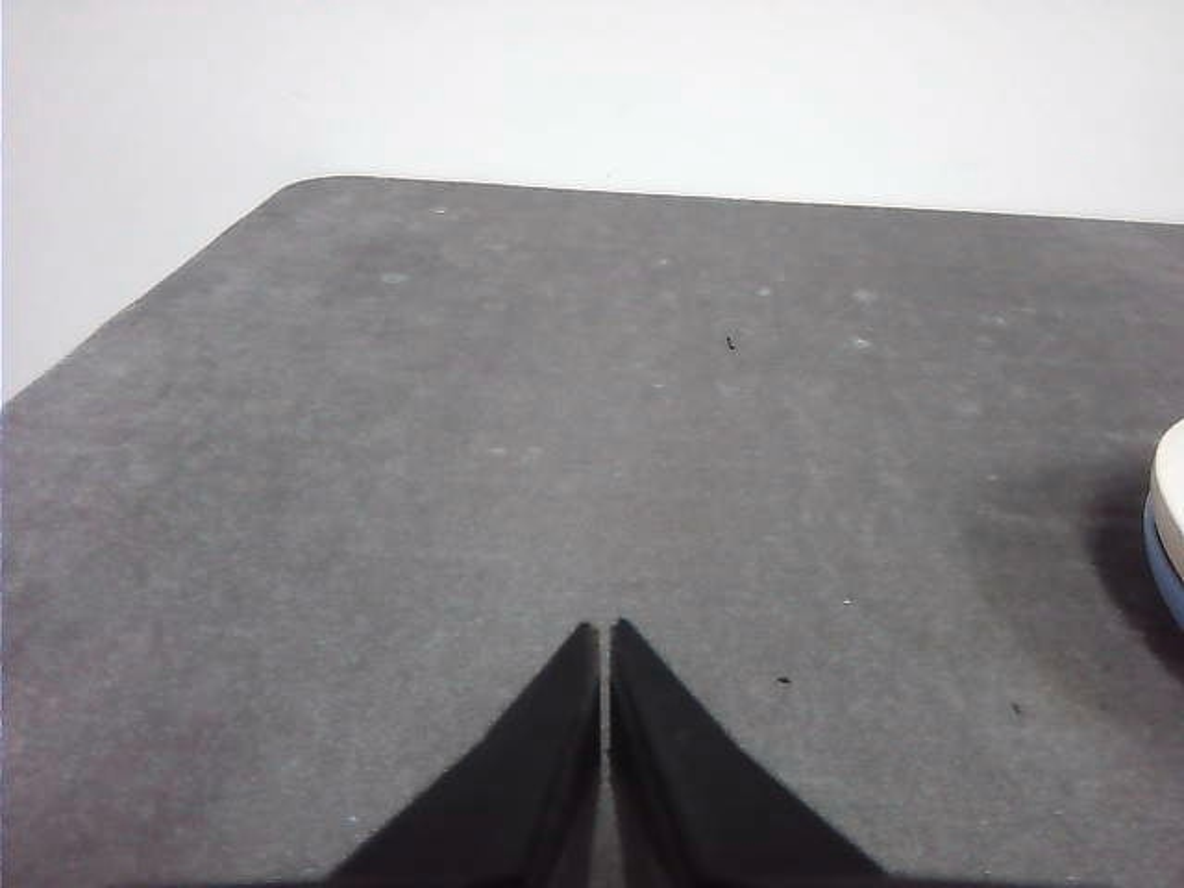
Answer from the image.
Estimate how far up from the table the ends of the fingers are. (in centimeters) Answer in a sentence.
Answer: The tips are 11.7 cm up.
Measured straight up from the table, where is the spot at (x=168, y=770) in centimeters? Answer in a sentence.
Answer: It's 0.0 cm up.
